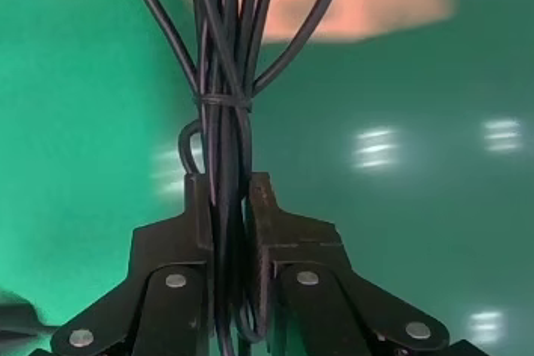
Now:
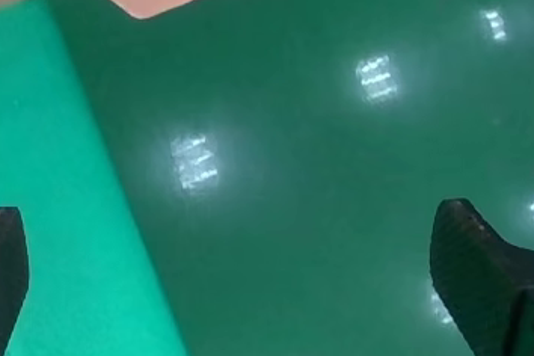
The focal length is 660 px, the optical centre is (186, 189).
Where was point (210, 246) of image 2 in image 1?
hidden
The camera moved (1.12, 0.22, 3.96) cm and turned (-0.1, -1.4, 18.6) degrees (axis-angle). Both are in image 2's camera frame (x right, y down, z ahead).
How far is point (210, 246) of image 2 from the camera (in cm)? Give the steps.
Same point in image 1: hidden, so can't triangulate
Depth ≈ 44.4 cm
